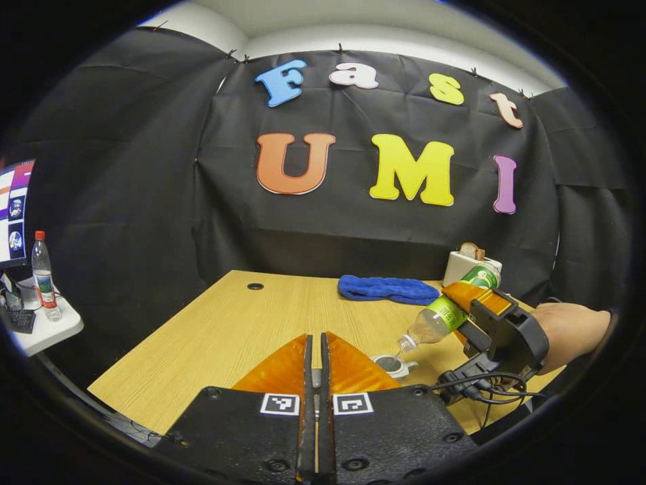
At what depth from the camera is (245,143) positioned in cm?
77.1

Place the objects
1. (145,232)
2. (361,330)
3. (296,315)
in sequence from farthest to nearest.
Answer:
1. (145,232)
2. (296,315)
3. (361,330)

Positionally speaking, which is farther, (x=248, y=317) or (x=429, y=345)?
(x=248, y=317)

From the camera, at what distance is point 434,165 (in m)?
0.72

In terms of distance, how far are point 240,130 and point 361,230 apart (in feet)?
2.27

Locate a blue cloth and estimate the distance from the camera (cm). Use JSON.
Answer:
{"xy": [389, 289], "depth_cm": 63.2}

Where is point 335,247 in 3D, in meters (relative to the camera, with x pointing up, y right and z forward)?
(-0.019, 0.047, 0.785)

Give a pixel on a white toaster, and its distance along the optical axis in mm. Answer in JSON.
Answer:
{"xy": [469, 262], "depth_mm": 594}

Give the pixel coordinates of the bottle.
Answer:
[440,316]

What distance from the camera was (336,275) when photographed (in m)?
0.80

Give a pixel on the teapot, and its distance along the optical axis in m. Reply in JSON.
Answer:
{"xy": [390, 365], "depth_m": 0.250}

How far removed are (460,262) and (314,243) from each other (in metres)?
0.53

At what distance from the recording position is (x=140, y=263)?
1.802 feet

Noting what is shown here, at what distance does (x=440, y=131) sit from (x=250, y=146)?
2.607ft

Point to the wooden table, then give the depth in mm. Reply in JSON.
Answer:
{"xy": [233, 324], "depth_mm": 414}

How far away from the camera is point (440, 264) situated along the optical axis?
0.76m

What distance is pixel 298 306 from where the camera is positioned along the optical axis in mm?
551

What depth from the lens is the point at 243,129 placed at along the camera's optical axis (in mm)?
765

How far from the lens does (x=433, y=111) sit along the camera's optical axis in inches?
27.05

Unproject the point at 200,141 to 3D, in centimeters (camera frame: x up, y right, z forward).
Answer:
(50.1, -51.9, 73.2)

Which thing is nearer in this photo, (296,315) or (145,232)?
(296,315)

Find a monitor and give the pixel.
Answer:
[6,212]

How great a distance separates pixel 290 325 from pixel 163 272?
56.3 cm
